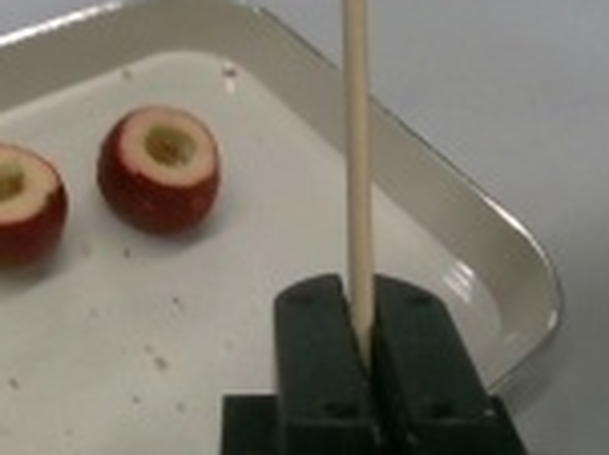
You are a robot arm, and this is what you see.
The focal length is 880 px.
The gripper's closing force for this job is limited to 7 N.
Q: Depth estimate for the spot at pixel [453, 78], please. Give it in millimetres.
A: 298
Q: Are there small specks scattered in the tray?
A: Yes, small specks are scattered across it.
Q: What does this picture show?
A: A dark gripper holds a thin wooden stick near a pale metal-rimmed tray with two red, round, hollowed-out pieces that look like fruit or vegetables.
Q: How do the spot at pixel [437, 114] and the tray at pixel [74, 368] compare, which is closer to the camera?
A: tray at pixel [74, 368]
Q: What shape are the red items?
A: Round, with a hollowed top
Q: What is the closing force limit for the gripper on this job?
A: 7 N
